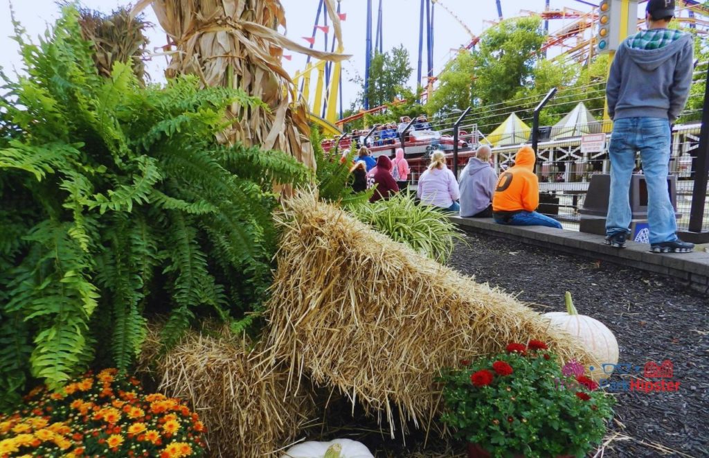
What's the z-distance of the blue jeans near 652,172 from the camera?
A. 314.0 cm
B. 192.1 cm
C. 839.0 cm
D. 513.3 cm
A. 314.0 cm

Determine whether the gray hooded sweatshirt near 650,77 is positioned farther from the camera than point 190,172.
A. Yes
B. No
A. Yes

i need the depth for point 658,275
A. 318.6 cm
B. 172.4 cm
A. 318.6 cm

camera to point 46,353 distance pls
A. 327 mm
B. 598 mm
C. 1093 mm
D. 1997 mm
C. 1093 mm

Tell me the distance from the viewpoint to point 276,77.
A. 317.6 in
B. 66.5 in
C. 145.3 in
B. 66.5 in

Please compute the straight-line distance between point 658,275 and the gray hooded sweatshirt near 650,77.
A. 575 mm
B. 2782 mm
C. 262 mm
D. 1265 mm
D. 1265 mm

